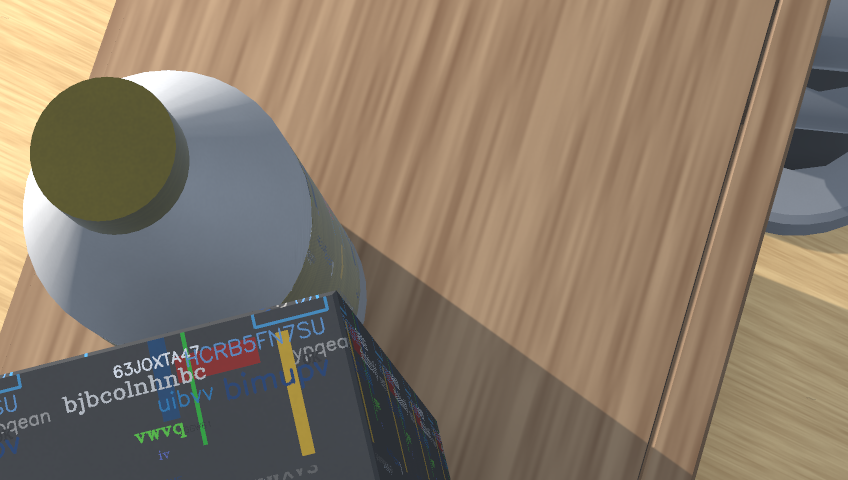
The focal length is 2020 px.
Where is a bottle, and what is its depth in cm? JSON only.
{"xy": [175, 208], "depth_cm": 42.3}
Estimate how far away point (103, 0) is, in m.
1.11
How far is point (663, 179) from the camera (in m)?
0.57
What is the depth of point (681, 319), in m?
0.56
